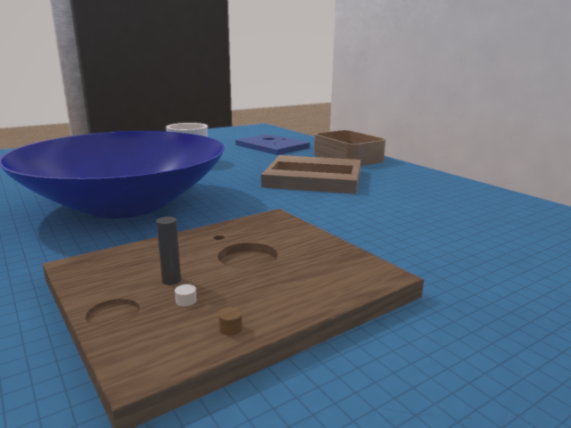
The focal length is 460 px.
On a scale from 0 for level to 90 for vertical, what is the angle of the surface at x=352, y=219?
0 degrees
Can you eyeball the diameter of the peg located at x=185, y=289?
1.1 cm
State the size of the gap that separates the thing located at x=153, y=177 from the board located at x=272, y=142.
15.7 cm
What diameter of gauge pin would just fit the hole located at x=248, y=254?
3.9 cm
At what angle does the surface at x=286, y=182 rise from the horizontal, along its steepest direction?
90 degrees
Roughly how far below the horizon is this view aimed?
20 degrees
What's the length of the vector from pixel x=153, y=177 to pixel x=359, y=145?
29.0 cm
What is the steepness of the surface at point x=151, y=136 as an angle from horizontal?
59 degrees
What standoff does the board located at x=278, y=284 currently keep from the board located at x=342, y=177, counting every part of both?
9.0 cm
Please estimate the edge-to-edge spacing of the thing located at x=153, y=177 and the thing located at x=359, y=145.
17.4 cm
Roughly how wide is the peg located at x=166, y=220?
1.1 cm
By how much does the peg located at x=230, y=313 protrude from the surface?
0.9 cm
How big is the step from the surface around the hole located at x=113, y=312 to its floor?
0.3 cm
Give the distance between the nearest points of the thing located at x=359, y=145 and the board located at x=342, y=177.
2.0 cm
